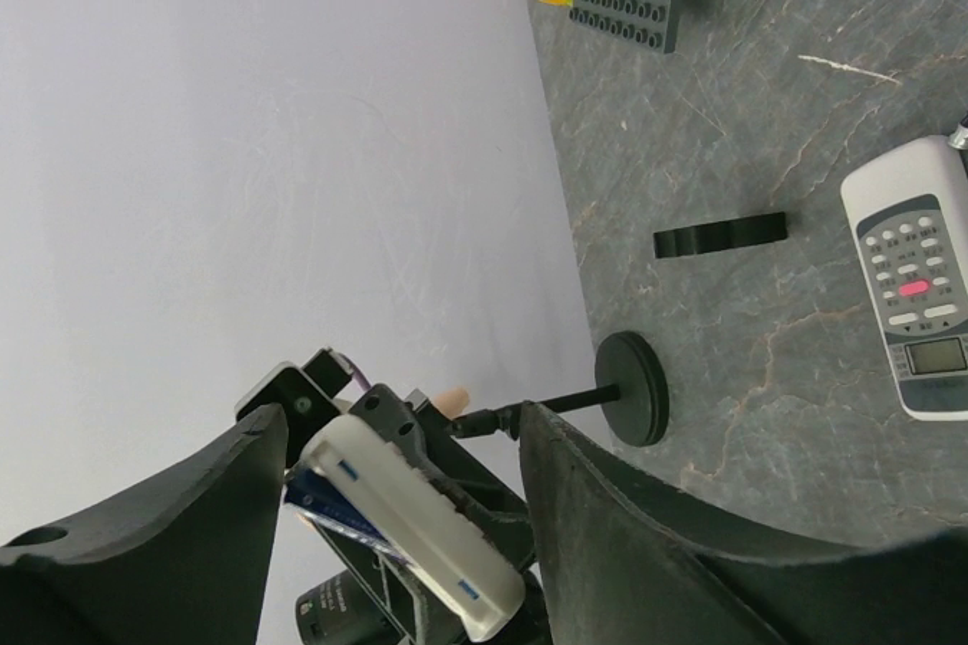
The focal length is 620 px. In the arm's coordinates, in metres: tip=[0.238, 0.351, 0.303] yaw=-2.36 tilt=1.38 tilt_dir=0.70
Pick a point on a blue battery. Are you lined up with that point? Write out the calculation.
Blue battery: pixel (326, 503)
Spot straight below the gripper: right of the picture
Offset right in the picture ~ 0.023 m, after correcting for the viewing angle (in raw pixels, the point is left of the landing spot)
Offset up in the picture ~ 0.006 m
Picture right, in the arm's axes = (cos(yaw), sin(yaw)) = (cos(-2.36), sin(-2.36)) = (-0.710, -0.704)
Picture up, in the arm's axes = (-sin(yaw), cos(yaw)) = (0.704, -0.710)
Move = offset right * picture right + offset up * picture up = 0.023 * (-0.710, -0.704) + 0.006 * (0.704, -0.710) = (-0.012, -0.020) m
Target = tip + move = (0.238, 0.351) + (-0.012, -0.020) = (0.226, 0.331) m
Distance to move = sqrt((-0.012)**2 + (-0.020)**2) = 0.023 m
Lined up (within 0.02 m)? 0.023 >= 0.02, so no
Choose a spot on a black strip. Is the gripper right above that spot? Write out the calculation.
Black strip: pixel (721, 234)
Spot straight below the gripper: right of the picture
Offset right in the picture ~ -0.178 m
Offset up in the picture ~ -0.106 m
Picture right, in the arm's axes = (cos(yaw), sin(yaw)) = (cos(-2.36), sin(-2.36)) = (-0.710, -0.704)
Picture up, in the arm's axes = (-sin(yaw), cos(yaw)) = (0.704, -0.710)
Move = offset right * picture right + offset up * picture up = -0.178 * (-0.710, -0.704) + (-0.106) * (0.704, -0.710) = (0.052, 0.201) m
Target = tip + move = (0.238, 0.351) + (0.052, 0.201) = (0.290, 0.552) m
Distance to move = sqrt(0.052**2 + 0.201**2) = 0.208 m
Lined up (within 0.02 m)? 0.208 >= 0.02, so no
